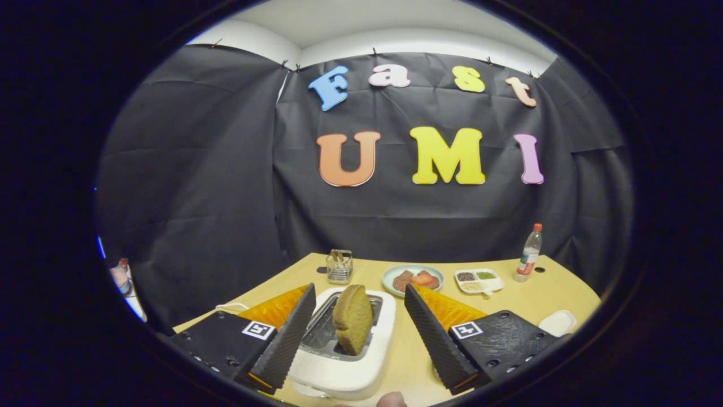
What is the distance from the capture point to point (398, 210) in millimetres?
807

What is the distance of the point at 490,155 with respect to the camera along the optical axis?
27.06 inches

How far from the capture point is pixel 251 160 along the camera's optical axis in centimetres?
71.6

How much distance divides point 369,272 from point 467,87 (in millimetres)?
1148

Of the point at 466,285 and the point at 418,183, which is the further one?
the point at 418,183

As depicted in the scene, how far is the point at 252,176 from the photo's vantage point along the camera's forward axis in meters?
0.731

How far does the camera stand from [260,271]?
0.735 metres

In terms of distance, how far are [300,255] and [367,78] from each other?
120.7 cm

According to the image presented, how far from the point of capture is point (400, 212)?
805mm

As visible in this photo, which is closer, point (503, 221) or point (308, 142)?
point (503, 221)

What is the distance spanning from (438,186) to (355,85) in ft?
2.574

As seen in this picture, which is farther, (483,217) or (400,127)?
(400,127)

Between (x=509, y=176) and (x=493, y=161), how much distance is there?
116 mm

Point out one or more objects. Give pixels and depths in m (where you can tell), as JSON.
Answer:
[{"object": "wire holder", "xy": [339, 266]}, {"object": "small white divided tray", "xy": [479, 281], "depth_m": 0.461}, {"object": "red cap", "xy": [538, 227]}, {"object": "pale green plate", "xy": [391, 277], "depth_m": 0.547}, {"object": "white toaster", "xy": [344, 367]}]

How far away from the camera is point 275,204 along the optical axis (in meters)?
0.865

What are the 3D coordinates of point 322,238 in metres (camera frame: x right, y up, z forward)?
(-0.226, -0.181, 0.893)

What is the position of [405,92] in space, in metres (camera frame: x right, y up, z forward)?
(0.200, 0.683, 0.744)

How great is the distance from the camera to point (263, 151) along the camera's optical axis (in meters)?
0.778
